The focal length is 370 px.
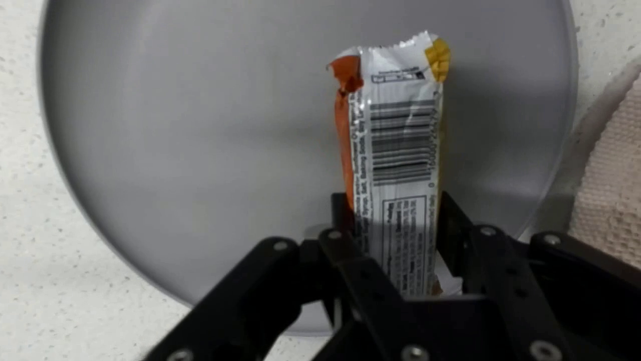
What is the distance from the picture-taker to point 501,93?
194mm

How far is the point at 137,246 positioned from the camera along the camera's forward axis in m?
0.225

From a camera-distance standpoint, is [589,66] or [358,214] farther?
[589,66]

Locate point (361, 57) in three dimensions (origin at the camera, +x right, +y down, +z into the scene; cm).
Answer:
(1.5, -4.7, 13.9)

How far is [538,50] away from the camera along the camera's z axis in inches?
7.29

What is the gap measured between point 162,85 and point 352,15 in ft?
0.344

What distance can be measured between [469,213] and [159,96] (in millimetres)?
188

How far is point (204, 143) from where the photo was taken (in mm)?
206

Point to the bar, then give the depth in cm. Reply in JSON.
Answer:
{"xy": [400, 135], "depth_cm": 14.3}

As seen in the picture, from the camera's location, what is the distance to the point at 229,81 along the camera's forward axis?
0.193 meters

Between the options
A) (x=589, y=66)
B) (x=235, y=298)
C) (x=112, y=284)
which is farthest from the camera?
(x=112, y=284)

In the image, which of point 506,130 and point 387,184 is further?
point 506,130

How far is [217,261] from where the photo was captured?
0.233 m

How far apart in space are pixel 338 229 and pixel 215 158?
10.8 centimetres

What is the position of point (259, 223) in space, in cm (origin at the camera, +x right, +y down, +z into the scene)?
(-3.9, 2.7, 22.5)

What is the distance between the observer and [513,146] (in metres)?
0.204

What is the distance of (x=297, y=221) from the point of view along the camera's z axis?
224 mm

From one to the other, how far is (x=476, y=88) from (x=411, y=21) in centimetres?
4.9
